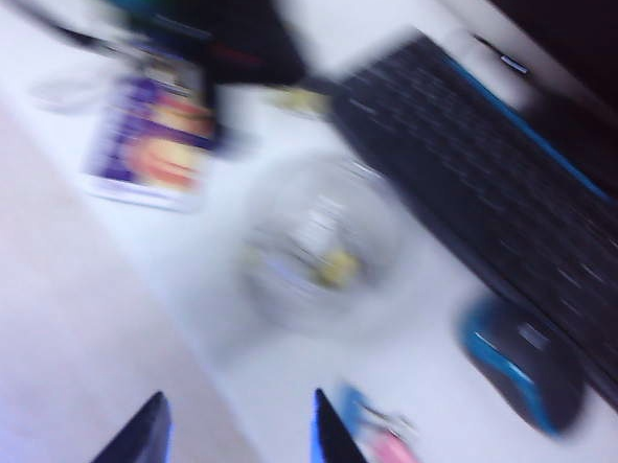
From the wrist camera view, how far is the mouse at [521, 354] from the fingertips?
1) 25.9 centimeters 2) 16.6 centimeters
1

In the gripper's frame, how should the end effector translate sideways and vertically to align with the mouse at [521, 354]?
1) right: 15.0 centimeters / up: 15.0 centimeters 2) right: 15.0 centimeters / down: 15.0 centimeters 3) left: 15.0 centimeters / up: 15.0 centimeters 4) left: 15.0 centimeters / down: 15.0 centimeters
2

